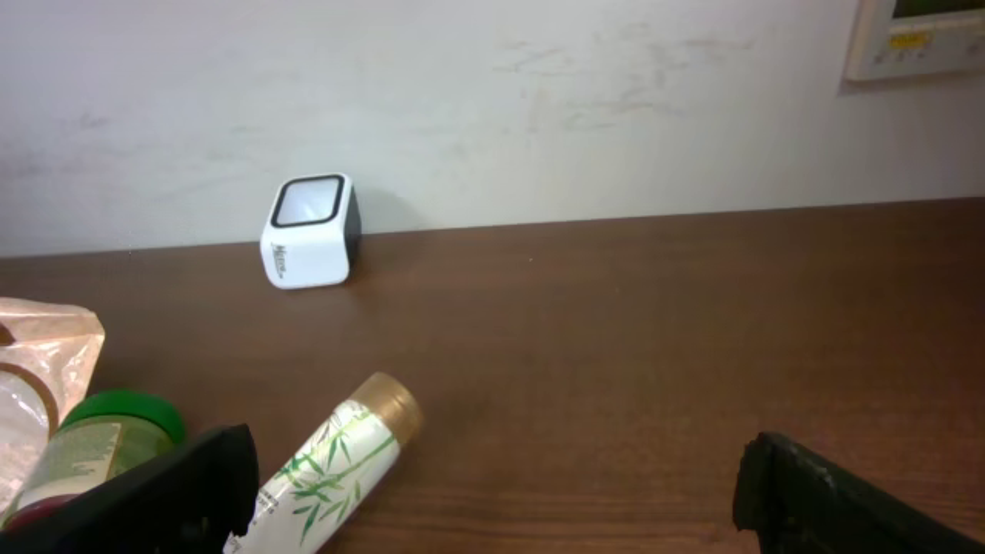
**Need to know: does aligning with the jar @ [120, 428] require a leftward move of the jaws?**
Yes

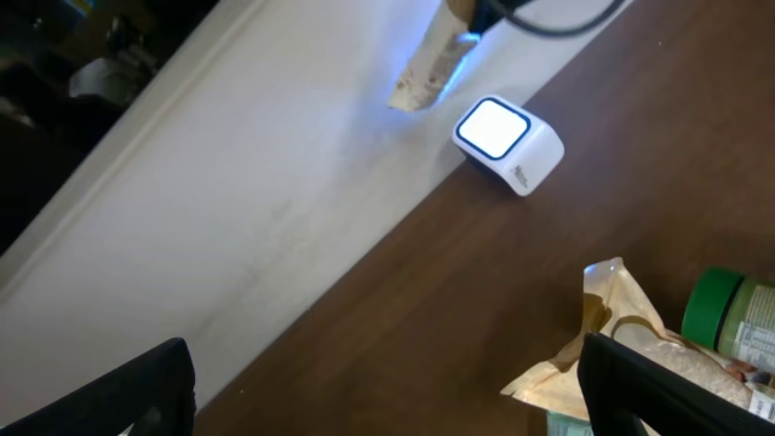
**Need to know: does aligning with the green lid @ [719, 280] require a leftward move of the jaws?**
No

